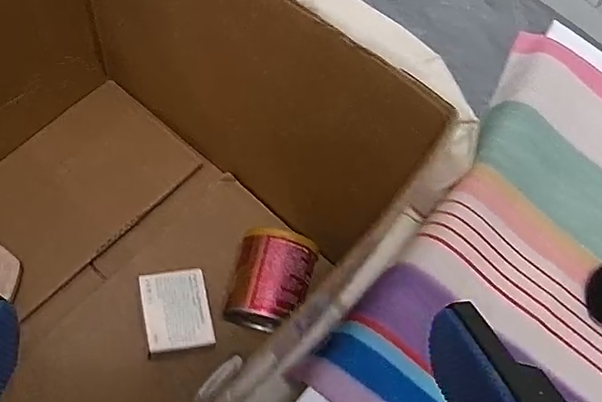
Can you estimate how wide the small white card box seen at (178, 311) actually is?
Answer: approx. 4.3 cm
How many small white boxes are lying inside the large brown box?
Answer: There is one small white box inside it.
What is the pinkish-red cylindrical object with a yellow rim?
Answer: A can
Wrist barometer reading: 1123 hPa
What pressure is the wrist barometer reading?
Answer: The wrist barometer reads 1123 hPa.
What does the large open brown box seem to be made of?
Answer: Cardboard
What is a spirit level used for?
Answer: A spirit level is used to check whether a surface is level or upright.
